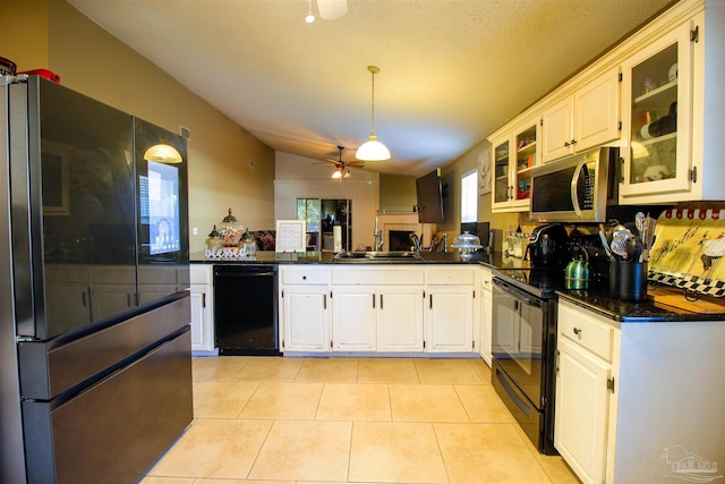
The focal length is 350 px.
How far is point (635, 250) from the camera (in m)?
1.521
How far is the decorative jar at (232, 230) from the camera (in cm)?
322.1
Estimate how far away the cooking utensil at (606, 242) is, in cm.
158.7
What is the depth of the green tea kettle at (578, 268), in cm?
187.5
